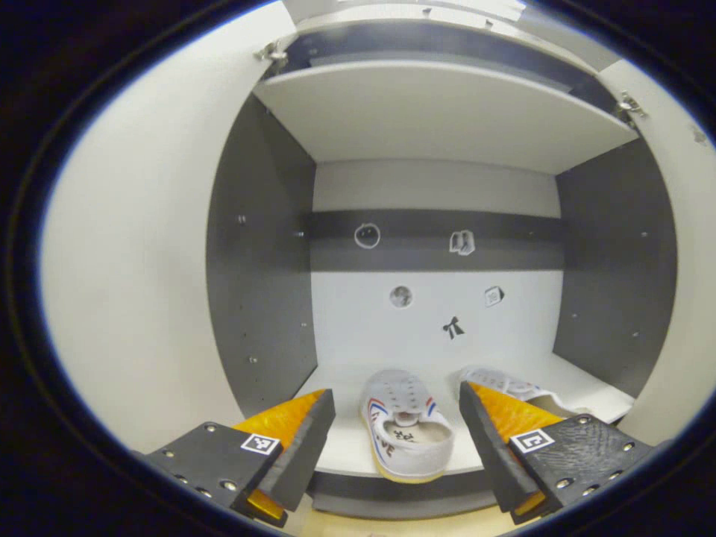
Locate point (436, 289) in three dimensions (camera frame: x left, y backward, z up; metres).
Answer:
(-0.143, -0.417, -0.043)

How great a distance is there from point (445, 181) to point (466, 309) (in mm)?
279

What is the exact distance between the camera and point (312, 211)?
43.3cm

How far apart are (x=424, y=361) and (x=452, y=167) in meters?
0.436

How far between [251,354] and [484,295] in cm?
40.2

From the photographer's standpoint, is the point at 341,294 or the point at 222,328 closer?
the point at 222,328

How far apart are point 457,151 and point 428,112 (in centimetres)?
13.2

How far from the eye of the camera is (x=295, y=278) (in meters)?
0.379

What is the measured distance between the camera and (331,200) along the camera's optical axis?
42.9 centimetres

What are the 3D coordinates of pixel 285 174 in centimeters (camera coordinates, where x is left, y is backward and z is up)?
(11.0, -31.4, 15.3)

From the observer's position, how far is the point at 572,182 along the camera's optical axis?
293 millimetres

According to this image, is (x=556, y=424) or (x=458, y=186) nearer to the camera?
(x=556, y=424)

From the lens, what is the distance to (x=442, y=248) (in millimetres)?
410

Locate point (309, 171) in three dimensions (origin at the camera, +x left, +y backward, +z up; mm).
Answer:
(94, -397, 197)

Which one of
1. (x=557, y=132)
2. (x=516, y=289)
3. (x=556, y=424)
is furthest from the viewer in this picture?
(x=516, y=289)

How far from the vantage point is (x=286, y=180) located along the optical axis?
320mm

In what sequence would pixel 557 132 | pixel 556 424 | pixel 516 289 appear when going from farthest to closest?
pixel 516 289 > pixel 557 132 > pixel 556 424

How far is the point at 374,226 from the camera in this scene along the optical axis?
42.3cm

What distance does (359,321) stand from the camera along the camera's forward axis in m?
0.441

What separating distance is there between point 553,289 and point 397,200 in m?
0.387

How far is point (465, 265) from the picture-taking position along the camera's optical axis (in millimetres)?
406

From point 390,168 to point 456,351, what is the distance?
424mm
